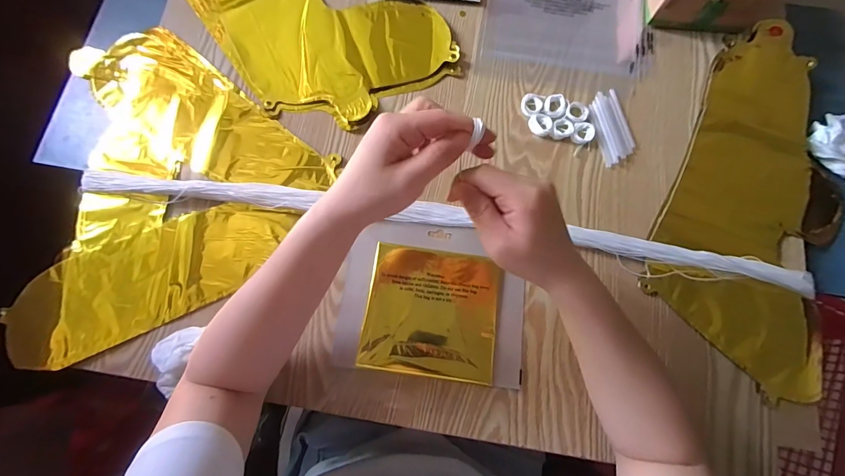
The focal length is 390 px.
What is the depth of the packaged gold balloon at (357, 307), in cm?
40.8
